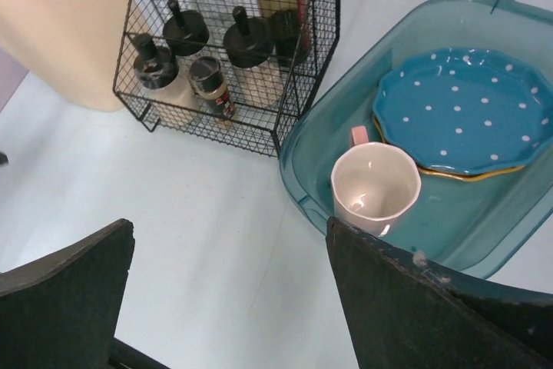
- L/R offset to the yellow dish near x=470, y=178 from the tips?
(A) 0.286 metres to the left
(B) 0.286 metres to the right
- (B)
- Quick check: fingertips to the blue white-dotted plate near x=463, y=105, along the approach axis, how far?
(A) 0.410 metres
(B) 0.263 metres
- (B)
- Tool tip moves 0.1 metres along its heading. Still short of the yellow dish afterwards?
(A) Yes
(B) No
- (A)
- lateral offset of the pale pink ceramic mug from the gripper fingers?
(A) 0.156 metres to the right
(B) 0.156 metres to the left
- (A)
